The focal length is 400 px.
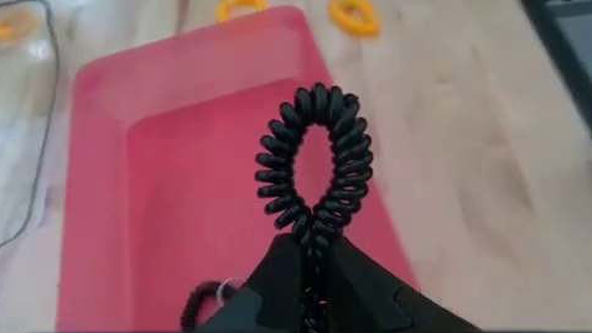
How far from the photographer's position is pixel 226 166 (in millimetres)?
326

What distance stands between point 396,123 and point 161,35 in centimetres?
27.6

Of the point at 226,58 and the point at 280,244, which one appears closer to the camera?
the point at 280,244

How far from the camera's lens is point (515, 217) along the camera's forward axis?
0.907ft

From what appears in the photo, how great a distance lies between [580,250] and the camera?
0.853 feet

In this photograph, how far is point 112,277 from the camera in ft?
0.886

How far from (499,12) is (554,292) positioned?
26.7 centimetres

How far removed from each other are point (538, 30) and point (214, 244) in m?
0.338

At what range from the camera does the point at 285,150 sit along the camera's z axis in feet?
0.362

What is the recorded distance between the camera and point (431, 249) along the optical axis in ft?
0.886

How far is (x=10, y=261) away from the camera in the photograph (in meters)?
0.300

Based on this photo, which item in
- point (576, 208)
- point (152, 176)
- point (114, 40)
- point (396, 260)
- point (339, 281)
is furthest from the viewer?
point (114, 40)

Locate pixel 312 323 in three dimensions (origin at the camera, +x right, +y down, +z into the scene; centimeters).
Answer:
(0.4, 4.2, 10.5)

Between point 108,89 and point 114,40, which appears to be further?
point 114,40

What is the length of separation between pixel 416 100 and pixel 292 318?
12.04 inches

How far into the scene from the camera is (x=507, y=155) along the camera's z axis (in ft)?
0.998

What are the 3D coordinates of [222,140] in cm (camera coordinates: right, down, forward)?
(-6.3, -2.2, 34.1)

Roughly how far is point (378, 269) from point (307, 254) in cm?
2.5

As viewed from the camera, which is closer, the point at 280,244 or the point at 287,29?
the point at 280,244

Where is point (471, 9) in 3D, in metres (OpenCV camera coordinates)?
(0.168, -0.151, 0.399)

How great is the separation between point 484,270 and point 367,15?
264mm

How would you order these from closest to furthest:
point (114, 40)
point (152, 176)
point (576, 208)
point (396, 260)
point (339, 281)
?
1. point (339, 281)
2. point (396, 260)
3. point (576, 208)
4. point (152, 176)
5. point (114, 40)

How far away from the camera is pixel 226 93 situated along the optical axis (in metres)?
0.367
